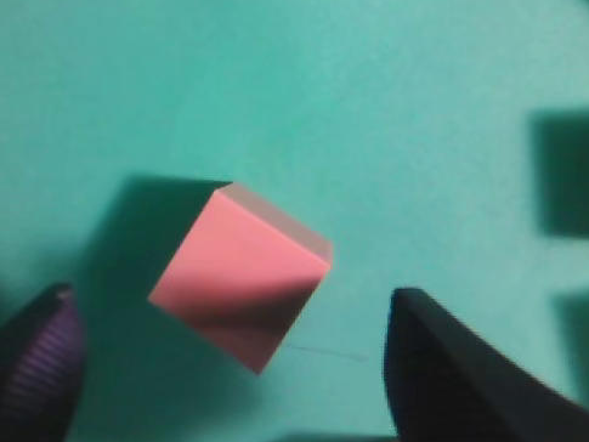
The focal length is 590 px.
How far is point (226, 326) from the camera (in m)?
0.131
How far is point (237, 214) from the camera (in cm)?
13.2
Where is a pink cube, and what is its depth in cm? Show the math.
Location: (248, 266)
Edge pixels: (186, 237), (299, 311)
Size in the image = sqrt((299 - 186)**2 + (311 - 237)**2) = 135 px
Real size ~ 3.0 cm
Distance = focal length * real size / size in the image = 590 * 3.0 / 135 = 13.1 cm
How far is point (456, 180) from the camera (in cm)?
15.3
